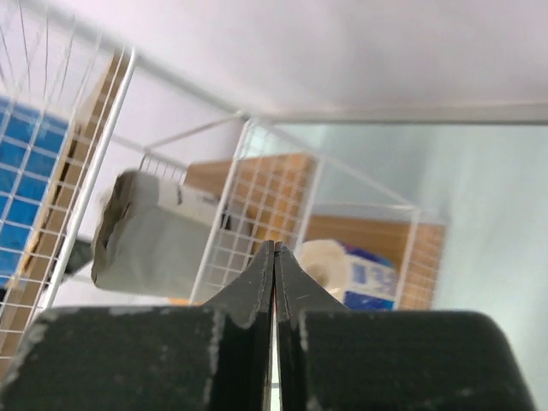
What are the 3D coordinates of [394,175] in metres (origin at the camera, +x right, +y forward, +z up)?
(0.186, 0.517, 0.046)

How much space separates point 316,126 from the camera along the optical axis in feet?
2.35

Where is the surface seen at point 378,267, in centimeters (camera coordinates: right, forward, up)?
(13.0, 41.8, -7.9)

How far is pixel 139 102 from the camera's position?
86.3 centimetres

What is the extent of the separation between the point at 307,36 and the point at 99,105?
329 mm

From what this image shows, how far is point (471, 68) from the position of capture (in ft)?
1.22

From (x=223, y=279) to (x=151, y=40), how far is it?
22.86 inches

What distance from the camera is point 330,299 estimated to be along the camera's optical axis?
79 millimetres

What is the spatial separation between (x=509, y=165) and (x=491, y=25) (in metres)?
0.17

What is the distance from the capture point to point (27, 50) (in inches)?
27.74

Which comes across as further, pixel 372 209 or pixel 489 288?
pixel 372 209

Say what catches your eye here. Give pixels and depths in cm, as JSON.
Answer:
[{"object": "grey roll", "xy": [145, 235], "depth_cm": 23.6}]

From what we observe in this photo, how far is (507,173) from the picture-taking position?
0.39 meters

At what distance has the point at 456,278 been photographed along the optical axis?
0.40m

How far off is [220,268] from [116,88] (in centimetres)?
14.9

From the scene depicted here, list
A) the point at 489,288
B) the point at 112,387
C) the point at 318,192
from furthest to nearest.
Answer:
the point at 318,192
the point at 489,288
the point at 112,387

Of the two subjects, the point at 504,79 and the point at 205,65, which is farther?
the point at 205,65

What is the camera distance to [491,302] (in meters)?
0.36
